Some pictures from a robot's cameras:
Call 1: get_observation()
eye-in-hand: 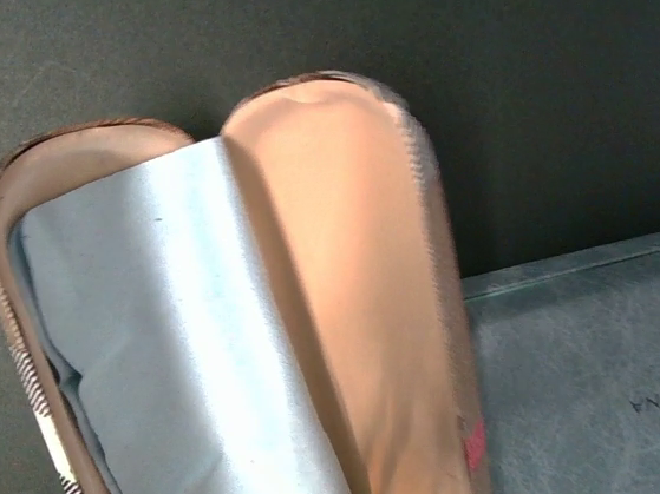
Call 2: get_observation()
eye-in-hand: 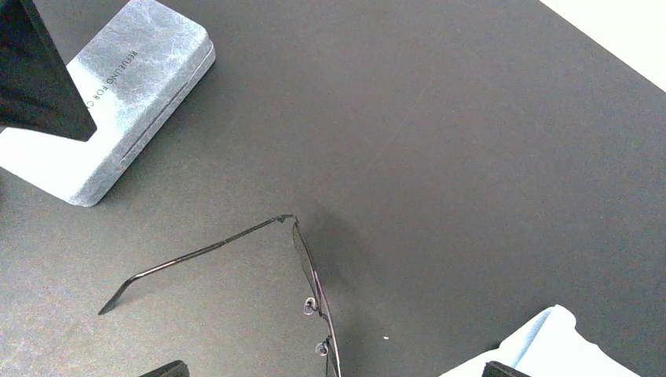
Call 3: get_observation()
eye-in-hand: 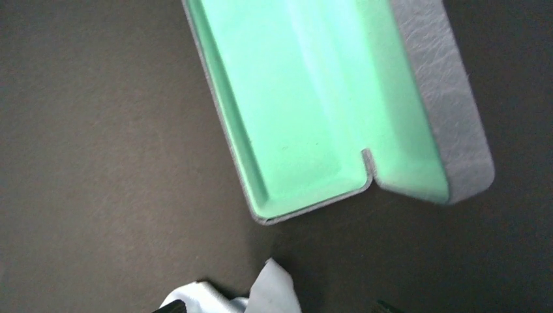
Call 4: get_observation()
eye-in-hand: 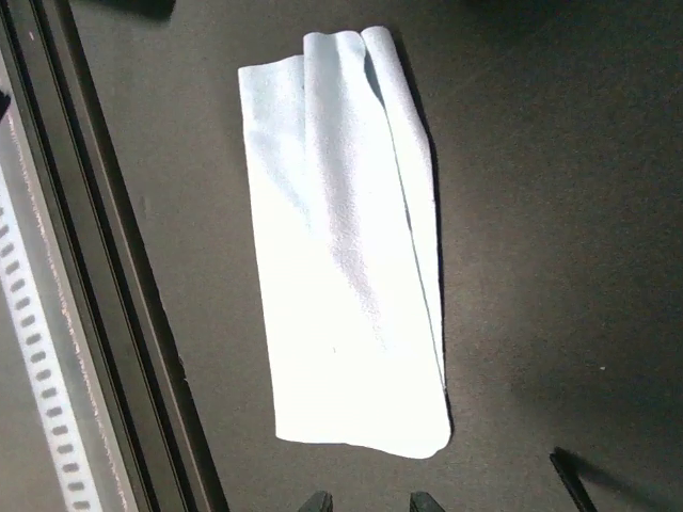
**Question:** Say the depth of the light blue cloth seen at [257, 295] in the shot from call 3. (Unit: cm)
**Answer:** Around 14.4 cm

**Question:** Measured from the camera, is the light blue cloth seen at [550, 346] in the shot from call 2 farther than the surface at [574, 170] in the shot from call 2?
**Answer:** No

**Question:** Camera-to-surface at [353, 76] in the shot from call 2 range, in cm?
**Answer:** Around 30.6 cm

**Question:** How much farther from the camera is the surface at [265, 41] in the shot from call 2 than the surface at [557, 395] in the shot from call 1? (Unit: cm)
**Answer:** 16.8 cm

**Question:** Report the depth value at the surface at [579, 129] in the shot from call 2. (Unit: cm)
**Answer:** Around 32.3 cm

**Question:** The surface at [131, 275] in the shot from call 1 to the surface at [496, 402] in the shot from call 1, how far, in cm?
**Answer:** Around 10.0 cm

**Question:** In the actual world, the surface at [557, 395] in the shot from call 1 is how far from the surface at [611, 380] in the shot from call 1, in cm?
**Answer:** Around 1.5 cm

